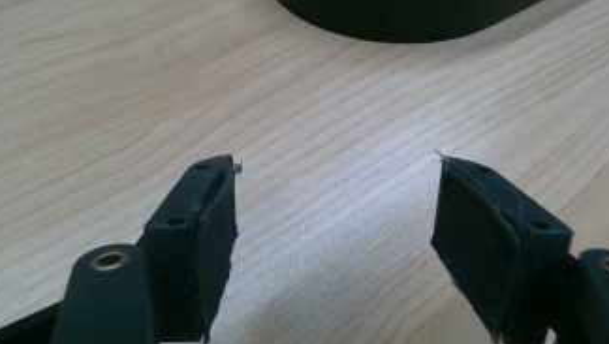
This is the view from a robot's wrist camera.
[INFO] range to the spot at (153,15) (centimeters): 21.4
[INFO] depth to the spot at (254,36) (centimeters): 20.3
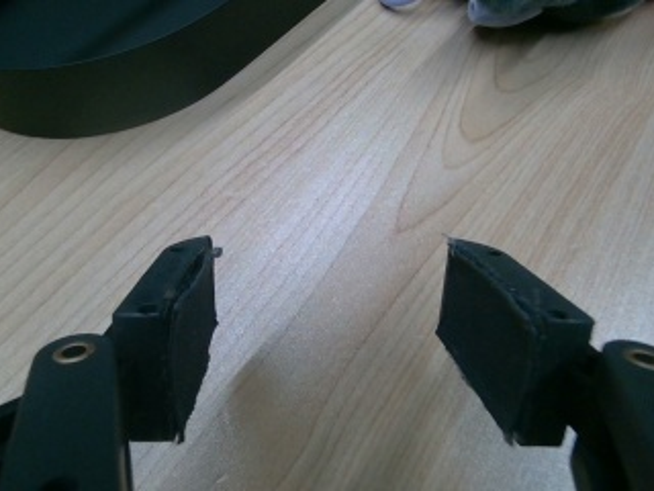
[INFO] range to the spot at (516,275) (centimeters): 8.5
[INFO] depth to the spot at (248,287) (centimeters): 13.1
